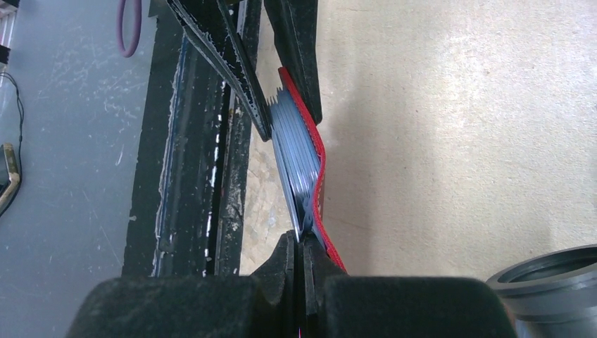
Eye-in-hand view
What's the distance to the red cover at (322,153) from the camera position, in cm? around 14 centimetres
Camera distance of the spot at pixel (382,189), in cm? around 22 centimetres
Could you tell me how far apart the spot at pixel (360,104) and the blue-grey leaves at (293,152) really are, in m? around 0.11 metres
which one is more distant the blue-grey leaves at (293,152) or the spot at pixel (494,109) the spot at pixel (494,109)
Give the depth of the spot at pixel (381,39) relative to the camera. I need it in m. around 0.23 metres
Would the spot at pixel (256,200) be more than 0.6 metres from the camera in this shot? no
